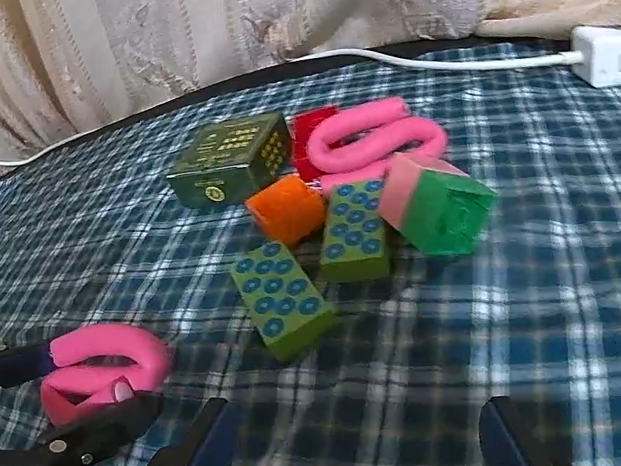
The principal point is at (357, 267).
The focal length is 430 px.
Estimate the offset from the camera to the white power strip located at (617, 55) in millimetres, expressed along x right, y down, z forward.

(196, -180, 252)

